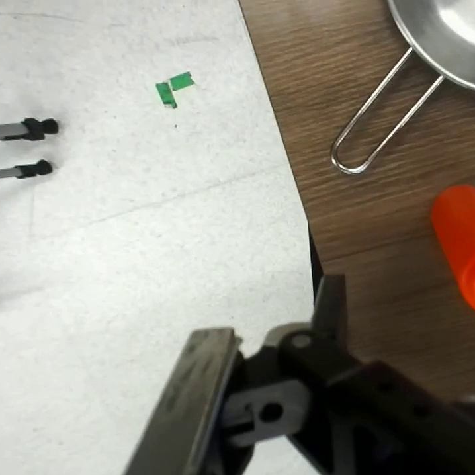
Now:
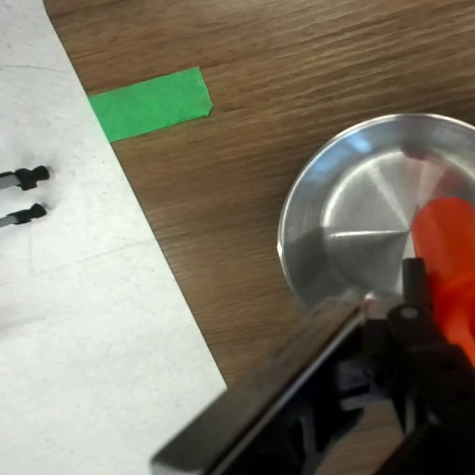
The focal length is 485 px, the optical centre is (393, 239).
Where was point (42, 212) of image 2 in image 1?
[48, 168]
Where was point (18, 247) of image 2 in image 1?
[19, 210]
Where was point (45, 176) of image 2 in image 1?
[53, 130]
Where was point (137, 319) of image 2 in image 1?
[140, 291]
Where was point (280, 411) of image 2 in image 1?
on the gripper
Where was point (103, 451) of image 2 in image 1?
[95, 443]
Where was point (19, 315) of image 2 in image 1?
[15, 285]
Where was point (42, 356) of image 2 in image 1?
[35, 333]
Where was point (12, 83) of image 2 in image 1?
[26, 31]
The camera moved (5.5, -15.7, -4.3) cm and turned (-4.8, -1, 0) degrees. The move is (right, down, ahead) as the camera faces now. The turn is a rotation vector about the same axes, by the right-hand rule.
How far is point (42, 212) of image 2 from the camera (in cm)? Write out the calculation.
Same point in image 1: (48, 168)
Lens distortion: small
Corrected for the turn = (48, 168) rotated by (4.8, 1, 0) degrees = (55, 127)
Shift in y = 127 - 212 = -85 px
Pixels from centre = 127 - 239 = -112 px
Depth = (focal length · move down - pixels from centre · move ahead) / shift = (485 · (-15.7) - (-112) · (-4.3)) / (-85) = (-7614.5 - 481.6) / (-85) = -8096.1 / (-85) = 95.2 cm
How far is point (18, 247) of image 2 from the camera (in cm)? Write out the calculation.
Same point in image 1: (19, 210)
Lens distortion: small
Corrected for the turn = (19, 210) rotated by (4.8, 1, 0) degrees = (29, 170)
Shift in y = 170 - 247 = -77 px
Pixels from centre = 170 - 239 = -69 px
Depth = (focal length · move down - pixels from centre · move ahead) / shift = (485 · (-15.7) - (-69) · (-4.3)) / (-77) = (-7614.5 - 296.7) / (-77) = -7911.2 / (-77) = 102.7 cm
